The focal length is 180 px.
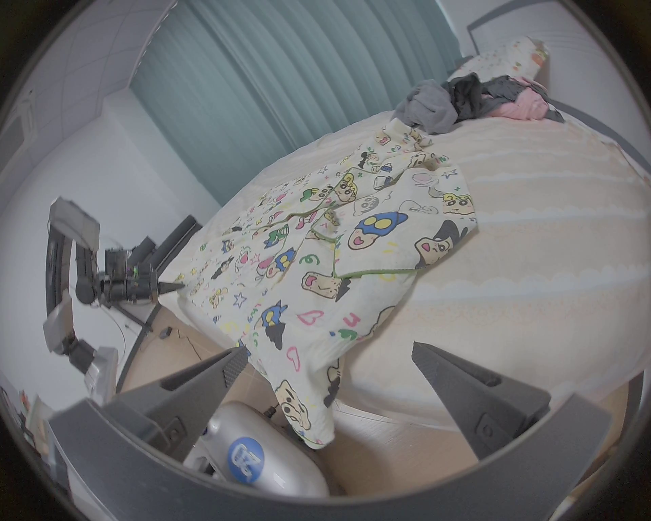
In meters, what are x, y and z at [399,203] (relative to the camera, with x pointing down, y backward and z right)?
(-0.063, -0.179, 0.082)

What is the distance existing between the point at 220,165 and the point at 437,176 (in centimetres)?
245.8

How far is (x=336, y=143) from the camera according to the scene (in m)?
0.661

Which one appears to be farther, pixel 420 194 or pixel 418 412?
pixel 420 194

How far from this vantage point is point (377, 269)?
133 millimetres

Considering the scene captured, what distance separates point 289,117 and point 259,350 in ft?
6.077

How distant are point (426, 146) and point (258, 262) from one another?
383 mm

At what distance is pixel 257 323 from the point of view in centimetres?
17.9

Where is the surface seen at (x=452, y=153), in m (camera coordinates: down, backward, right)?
(-0.181, -0.226, 0.213)

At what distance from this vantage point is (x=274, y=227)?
0.324m

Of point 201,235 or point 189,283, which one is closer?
point 189,283

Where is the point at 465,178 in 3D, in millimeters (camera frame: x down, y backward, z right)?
(-106, -175, 180)

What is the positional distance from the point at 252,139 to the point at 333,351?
2105mm

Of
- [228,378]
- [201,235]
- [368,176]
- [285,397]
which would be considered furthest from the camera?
[201,235]

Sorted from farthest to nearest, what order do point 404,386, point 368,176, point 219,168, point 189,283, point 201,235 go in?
point 219,168 → point 201,235 → point 189,283 → point 368,176 → point 404,386

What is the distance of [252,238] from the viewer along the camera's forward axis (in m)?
0.337

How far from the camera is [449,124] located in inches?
11.05

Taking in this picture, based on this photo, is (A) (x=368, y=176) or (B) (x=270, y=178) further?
(B) (x=270, y=178)

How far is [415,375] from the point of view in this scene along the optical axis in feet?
0.311

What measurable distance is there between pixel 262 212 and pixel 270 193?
0.495ft

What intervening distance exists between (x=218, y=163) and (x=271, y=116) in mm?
966

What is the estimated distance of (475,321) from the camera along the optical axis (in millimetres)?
90

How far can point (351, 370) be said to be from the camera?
118 millimetres
